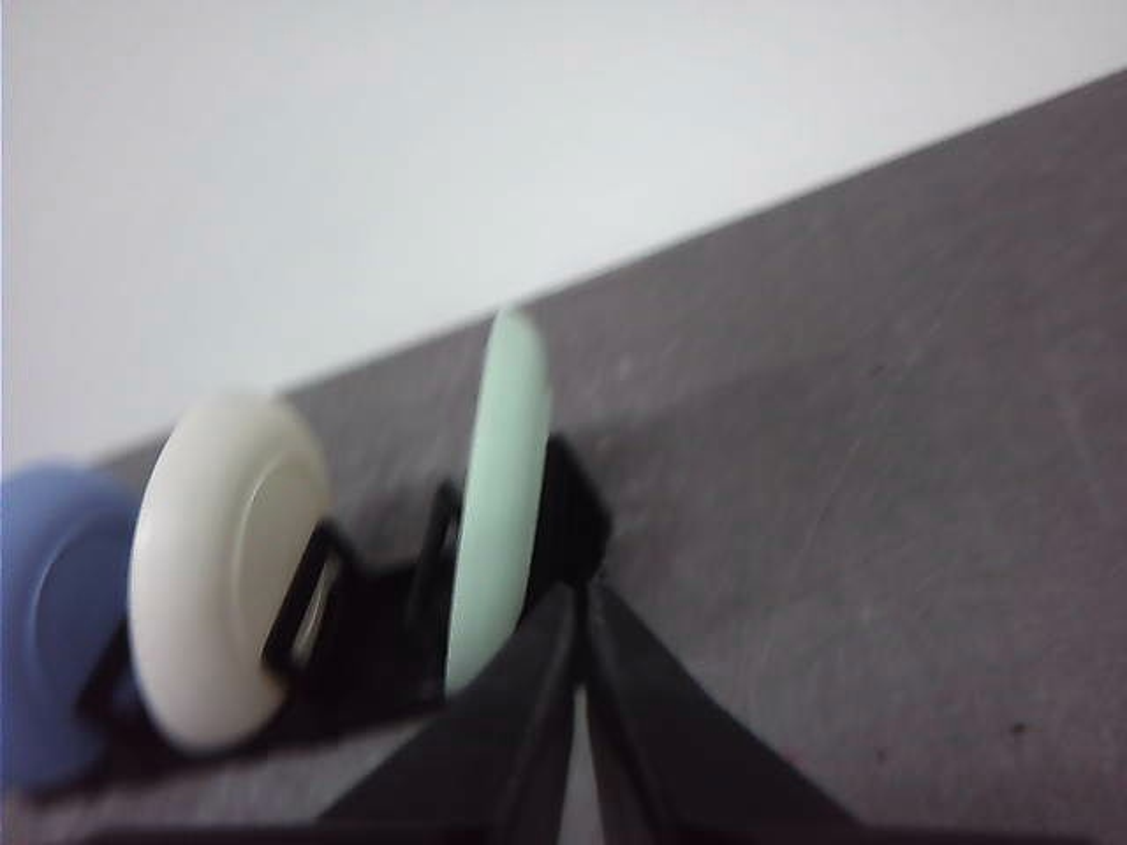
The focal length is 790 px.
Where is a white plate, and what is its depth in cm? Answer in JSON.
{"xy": [236, 493], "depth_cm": 39.5}
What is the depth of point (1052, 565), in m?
0.36
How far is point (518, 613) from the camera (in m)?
0.35
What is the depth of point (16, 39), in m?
0.68
